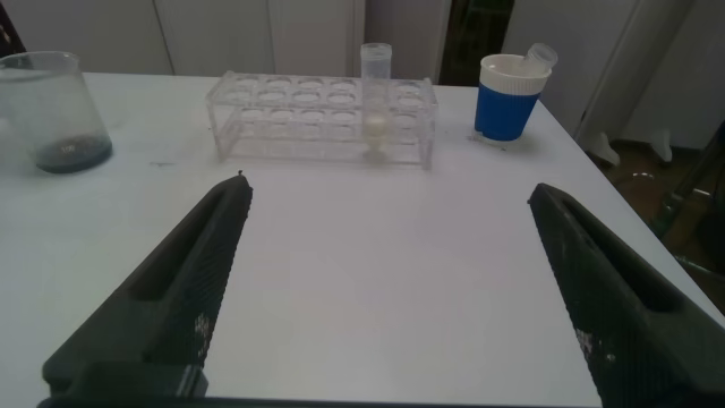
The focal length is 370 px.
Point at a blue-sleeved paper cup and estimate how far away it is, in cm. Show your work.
Location: (510, 90)
Opposite edges: (482, 136), (521, 56)
Size in pixels = √((521 − 482)² + (136 − 56)²) = 89 px
Real size ≈ 10.4 cm
Depth = focal length × real size ÷ size in pixels = 370 × 10.4 ÷ 89 = 43.2 cm
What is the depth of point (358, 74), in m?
1.127
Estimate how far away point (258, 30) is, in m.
1.282
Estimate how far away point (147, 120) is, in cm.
48.3
